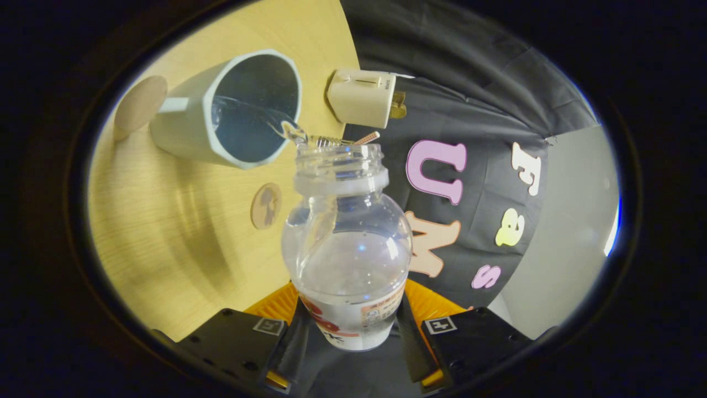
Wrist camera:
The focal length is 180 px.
Input: In this photo, does the point at (463,123) lie less than 33 cm from the point the shot was taken from?
Output: No.
Input: What's the z-distance of the point at (289,260) from the camera, in centimetres? Leave out the unit.
Output: 8.2
Input: Give me the depth of the cream plug adapter located at (364,98). [centimetres] Leave out the unit.
Output: 34.6
Input: Please tell me the depth of the point at (306,83) as seen from the camera. [centimetres] Leave out the unit.
Output: 26.6
Input: Depth of the point at (471,178) from the viewer, in centimetres? Leave out the unit.
Output: 76.7
Input: Any idea how far the point at (296,106) is from the cream plug adapter located at (364,98), in centimetres? Leave out the unit.
Output: 34.5
Input: Is the point at (478,131) nearer to the camera than the point at (344,255), or the other way round?
Output: point at (344,255)
